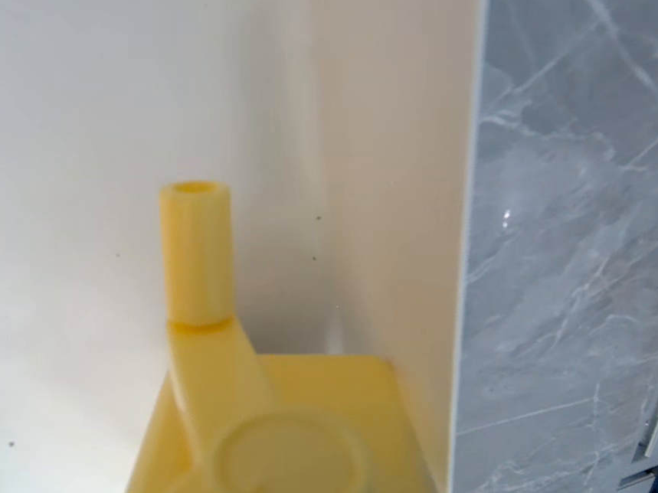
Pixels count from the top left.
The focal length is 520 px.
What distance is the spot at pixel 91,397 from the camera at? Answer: 0.113 metres.
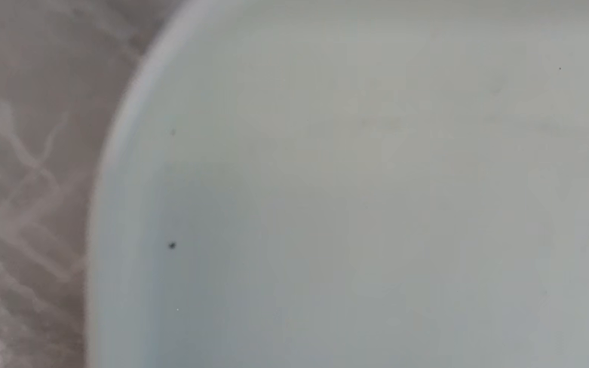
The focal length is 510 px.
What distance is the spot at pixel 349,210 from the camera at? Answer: 0.091 metres.
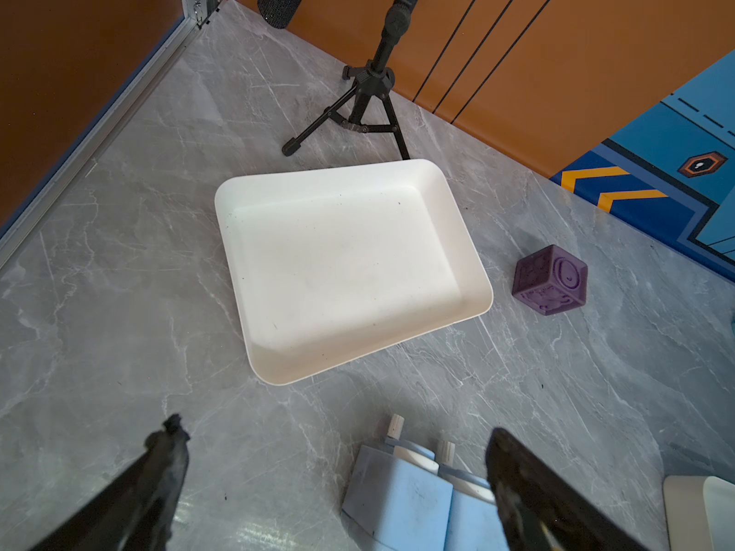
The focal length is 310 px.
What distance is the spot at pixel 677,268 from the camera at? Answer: 0.595 metres.
